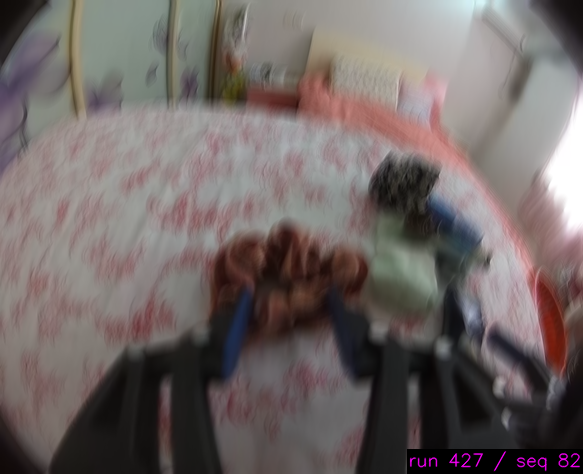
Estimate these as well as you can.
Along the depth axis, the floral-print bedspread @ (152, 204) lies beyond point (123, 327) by 7.0 cm.
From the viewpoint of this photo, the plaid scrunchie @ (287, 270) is 13.0 cm away.
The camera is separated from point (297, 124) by 34.0 cm.
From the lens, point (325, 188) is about 23.8 cm away.
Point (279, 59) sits 155.7 cm from the camera.
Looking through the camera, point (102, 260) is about 13.4 cm away.
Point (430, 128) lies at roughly 159.4 cm from the camera.
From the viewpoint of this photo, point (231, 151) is 25.4 cm away.
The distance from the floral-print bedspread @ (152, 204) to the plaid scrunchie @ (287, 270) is 14.6 cm.
